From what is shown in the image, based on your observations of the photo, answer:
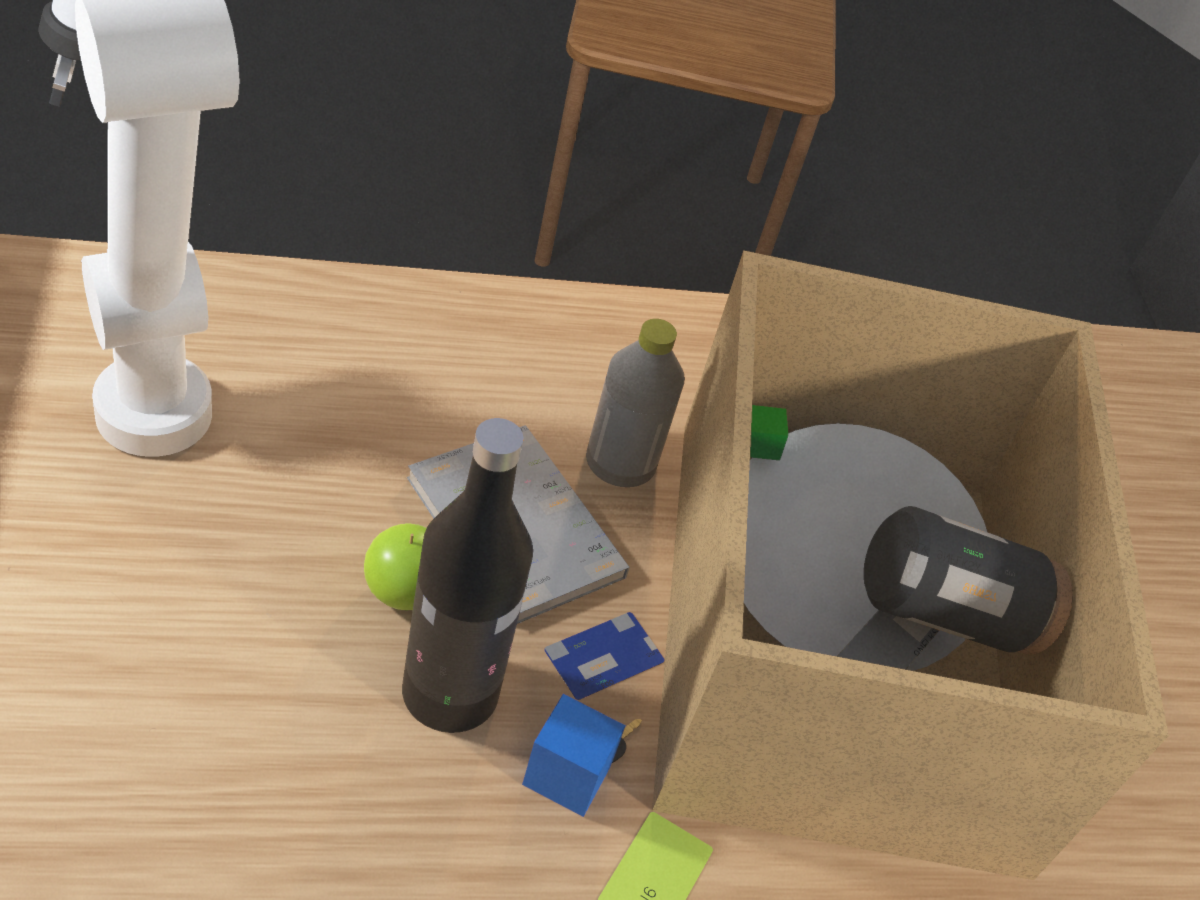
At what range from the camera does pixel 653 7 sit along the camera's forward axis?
238.6 cm

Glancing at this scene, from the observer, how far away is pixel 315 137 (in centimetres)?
273.5

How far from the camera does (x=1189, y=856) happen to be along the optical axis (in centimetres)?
114.4

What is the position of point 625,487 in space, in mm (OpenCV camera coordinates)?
(23, 34, 1291)

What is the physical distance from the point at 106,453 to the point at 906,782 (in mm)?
701

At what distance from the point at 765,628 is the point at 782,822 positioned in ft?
0.516

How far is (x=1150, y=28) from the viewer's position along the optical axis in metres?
3.602

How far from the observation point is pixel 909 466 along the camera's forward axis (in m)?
1.253

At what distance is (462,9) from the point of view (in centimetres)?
310.8

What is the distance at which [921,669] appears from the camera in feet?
3.981

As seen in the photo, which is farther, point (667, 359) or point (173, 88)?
point (667, 359)

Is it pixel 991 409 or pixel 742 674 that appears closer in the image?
pixel 742 674

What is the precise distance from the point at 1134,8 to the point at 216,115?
2310 mm

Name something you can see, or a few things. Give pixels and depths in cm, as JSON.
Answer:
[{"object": "block", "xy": [573, 754], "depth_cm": 103.1}, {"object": "jar", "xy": [966, 582], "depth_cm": 106.3}]

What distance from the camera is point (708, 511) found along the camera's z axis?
110.0 centimetres

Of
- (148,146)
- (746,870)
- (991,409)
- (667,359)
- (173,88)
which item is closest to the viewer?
(173,88)

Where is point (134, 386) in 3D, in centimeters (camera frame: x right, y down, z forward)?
(-38.1, -5.2, 118.0)

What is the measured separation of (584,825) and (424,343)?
50.6cm
